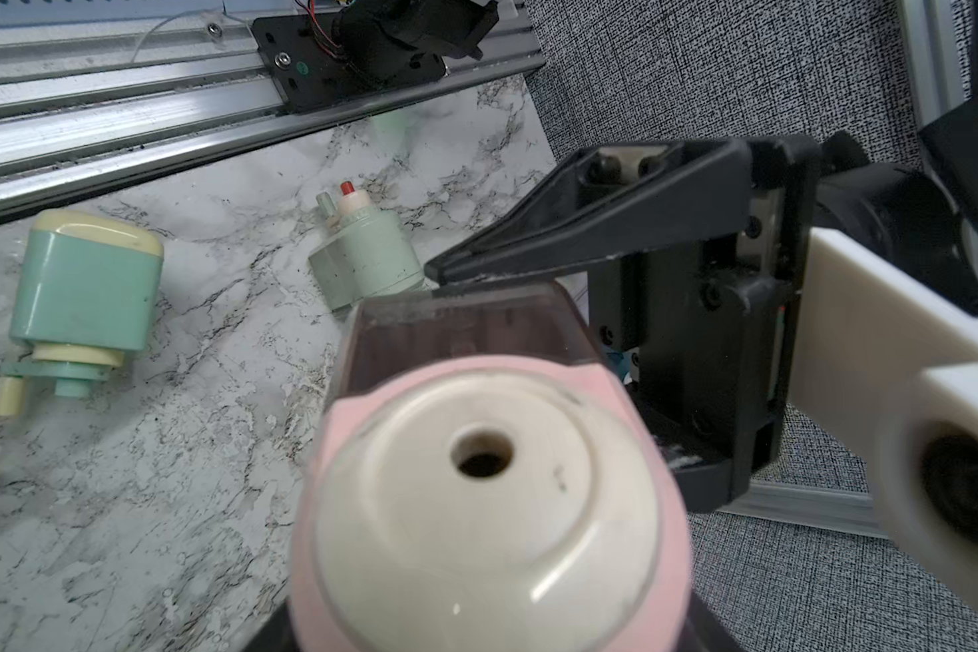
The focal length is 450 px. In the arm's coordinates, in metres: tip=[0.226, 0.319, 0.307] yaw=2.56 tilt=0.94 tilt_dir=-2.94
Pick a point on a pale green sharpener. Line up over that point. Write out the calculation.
Pale green sharpener: at (94, 262)
Where the gripper would land: (186, 457)
Offset right in the picture ≈ -0.063 m
Offset up in the picture ≈ 0.100 m
Picture right, in the arm's axes = (cos(yaw), sin(yaw)) = (cos(2.56), sin(2.56)) = (-0.836, 0.549)
Picture up, in the arm's axes = (-sin(yaw), cos(yaw)) = (-0.549, -0.836)
Move = offset right × picture right + offset up × picture up = -0.063 × (-0.836, 0.549) + 0.100 × (-0.549, -0.836) = (-0.002, -0.118) m
Goal = tip + move = (0.226, 0.319) + (-0.002, -0.118) = (0.224, 0.201) m
Distance to move = √((-0.002)² + (-0.118)²) = 0.118 m
Already lined up (within 0.02 m)? 0.118 ≥ 0.02, so no
